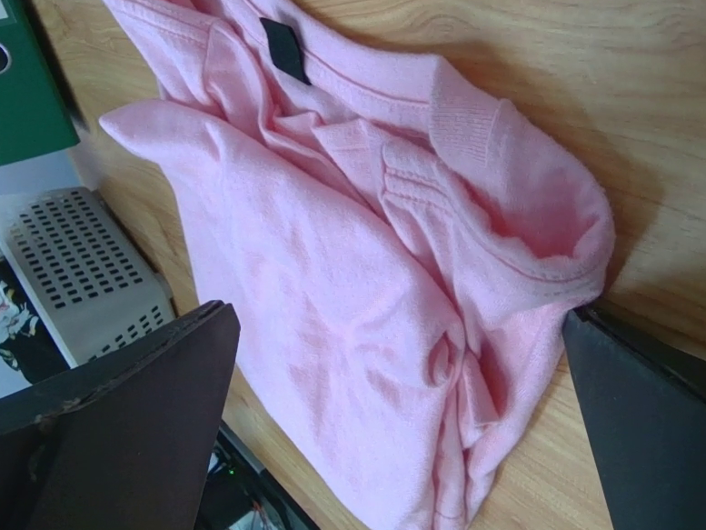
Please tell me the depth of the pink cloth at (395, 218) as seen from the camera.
Approx. 17.2 cm.
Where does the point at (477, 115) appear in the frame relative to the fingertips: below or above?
Above.
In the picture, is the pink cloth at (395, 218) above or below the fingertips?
Above.
